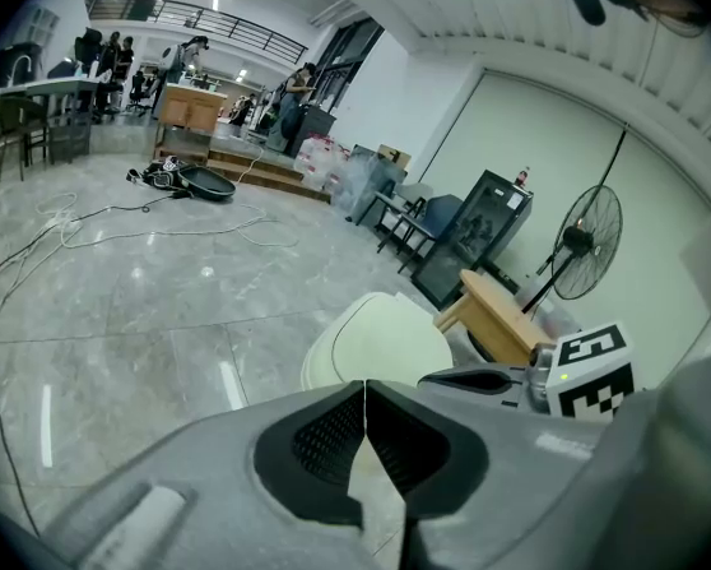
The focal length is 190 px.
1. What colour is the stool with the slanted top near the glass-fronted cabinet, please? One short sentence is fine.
It is a light wooden brown.
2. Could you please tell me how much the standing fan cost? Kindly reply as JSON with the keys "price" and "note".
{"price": null, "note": "The price of the fan can't be told from the photo."}
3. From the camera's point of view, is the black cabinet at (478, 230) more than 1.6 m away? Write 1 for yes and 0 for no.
0
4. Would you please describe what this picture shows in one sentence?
A wide-angle view past a gripper's dark jaws shows a large room with a shiny grey tiled floor, cables, chairs, a standing fan and several people working in the background.
